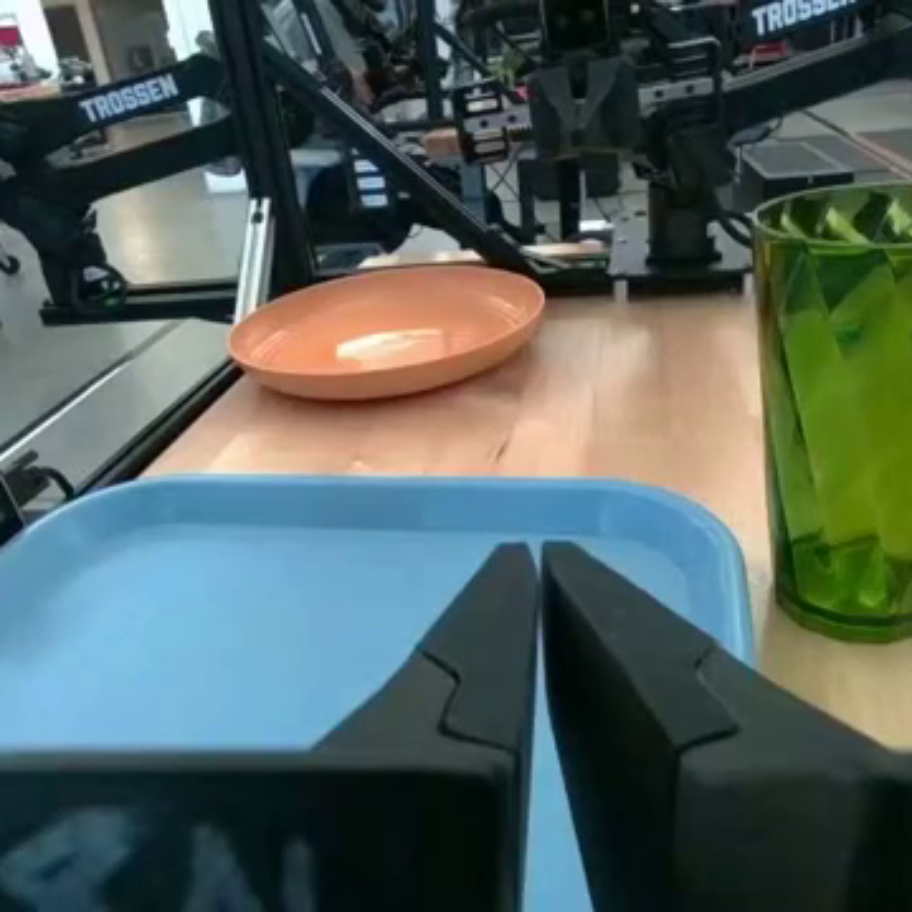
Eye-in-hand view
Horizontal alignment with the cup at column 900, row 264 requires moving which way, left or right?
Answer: right
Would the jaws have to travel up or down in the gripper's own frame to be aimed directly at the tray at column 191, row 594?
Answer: down
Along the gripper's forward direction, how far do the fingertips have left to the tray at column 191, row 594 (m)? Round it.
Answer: 0.25 m
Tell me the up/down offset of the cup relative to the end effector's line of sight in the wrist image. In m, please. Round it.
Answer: up 0.02 m
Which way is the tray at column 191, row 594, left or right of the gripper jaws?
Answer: left
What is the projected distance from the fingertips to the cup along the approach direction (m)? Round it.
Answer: 0.16 m
